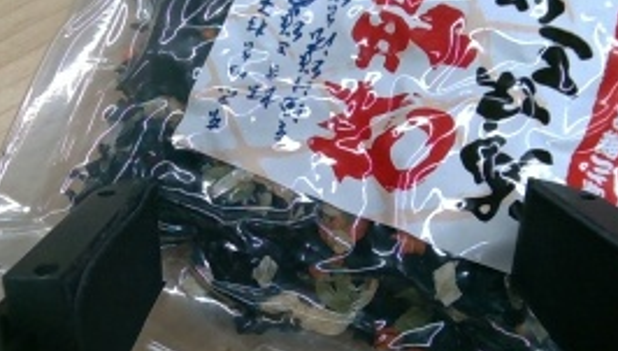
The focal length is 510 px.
depth at the point at (602,131)	10.8 centimetres.
depth at the point at (193,101)	9.6 centimetres.
depth at the point at (400,212)	10.4 centimetres.
depth at the point at (475,126)	10.6 centimetres.
depth at the point at (214,45)	9.8 centimetres.
depth at the point at (22,61)	12.6 centimetres.
depth of the point at (551,156)	10.6 centimetres.
measured distance the point at (214,45) to the point at (400,212)	5.0 centimetres.
